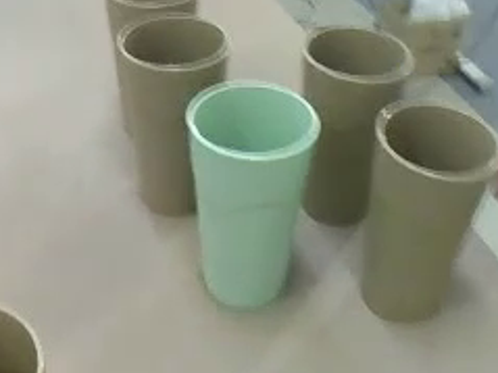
I'm curious how wide the mint cup at (253, 130) is. I need it in centimeters. No need to be exact. Return JSON.
=> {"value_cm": 7}
Longest side of the mint cup at (253, 130) — how long (centimeters)? No need to be exact. Return JSON.
=> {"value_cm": 18}
What distance is there between the brown cup at (359, 67) and the mint cup at (253, 130) (centimeters)? No need to be exact. Return JSON.
=> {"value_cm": 12}
